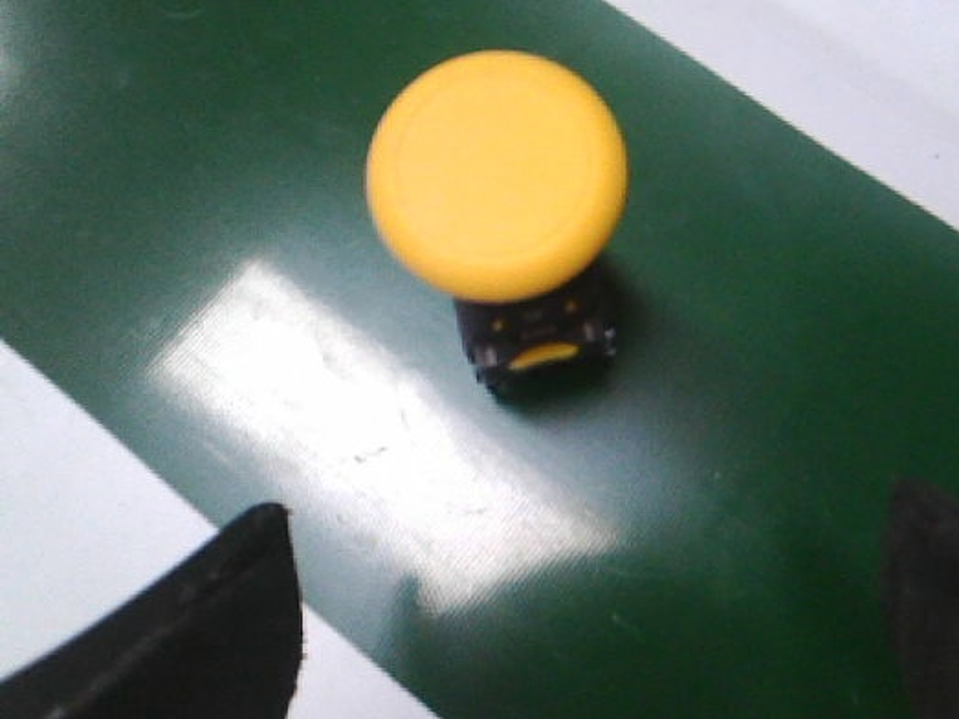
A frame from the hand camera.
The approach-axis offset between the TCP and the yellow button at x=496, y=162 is 30 mm.
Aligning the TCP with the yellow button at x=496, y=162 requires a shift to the left.
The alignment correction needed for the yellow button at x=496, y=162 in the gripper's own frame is 15 mm to the left and 46 mm up.
